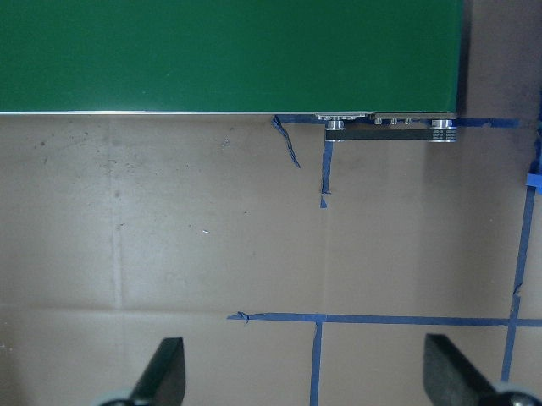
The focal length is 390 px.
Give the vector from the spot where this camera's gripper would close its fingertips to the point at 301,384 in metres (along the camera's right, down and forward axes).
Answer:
(0.024, 0.174, 0.342)

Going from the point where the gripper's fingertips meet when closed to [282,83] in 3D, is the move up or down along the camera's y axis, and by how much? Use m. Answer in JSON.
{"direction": "up", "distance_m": 0.172}

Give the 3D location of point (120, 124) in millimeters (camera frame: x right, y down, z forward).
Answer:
(-175, -90, 453)

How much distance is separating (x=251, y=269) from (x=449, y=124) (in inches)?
10.61

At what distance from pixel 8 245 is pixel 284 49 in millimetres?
402

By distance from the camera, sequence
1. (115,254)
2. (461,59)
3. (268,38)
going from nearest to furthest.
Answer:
(268,38) < (461,59) < (115,254)

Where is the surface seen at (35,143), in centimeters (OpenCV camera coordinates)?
(-27.6, -7.0, 45.7)

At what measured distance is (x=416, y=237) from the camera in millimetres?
469

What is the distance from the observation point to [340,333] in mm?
490

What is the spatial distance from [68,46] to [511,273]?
54.6 cm

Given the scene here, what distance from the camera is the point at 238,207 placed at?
46.6 centimetres

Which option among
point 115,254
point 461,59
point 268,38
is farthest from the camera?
point 115,254

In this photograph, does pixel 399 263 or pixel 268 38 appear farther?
pixel 399 263

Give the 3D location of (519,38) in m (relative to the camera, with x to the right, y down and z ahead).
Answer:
(0.271, -0.181, 0.430)

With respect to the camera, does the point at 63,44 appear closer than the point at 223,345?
Yes

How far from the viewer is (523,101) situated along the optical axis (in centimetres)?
44.0

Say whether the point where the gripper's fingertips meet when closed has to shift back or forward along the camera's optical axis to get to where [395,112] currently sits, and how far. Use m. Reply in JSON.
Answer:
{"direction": "forward", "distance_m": 0.214}

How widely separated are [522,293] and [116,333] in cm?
50.4

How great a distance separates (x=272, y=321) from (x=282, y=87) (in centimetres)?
28.2

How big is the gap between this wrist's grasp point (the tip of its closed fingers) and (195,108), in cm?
27.6

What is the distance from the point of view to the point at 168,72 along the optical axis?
1.229ft

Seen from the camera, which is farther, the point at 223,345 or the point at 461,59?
the point at 223,345

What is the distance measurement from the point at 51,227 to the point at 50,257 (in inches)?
1.47

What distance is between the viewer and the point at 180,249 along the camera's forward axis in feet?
1.562

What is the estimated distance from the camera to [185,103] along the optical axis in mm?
377

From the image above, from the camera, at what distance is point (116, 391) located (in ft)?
1.668

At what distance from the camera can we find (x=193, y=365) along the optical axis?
501 millimetres
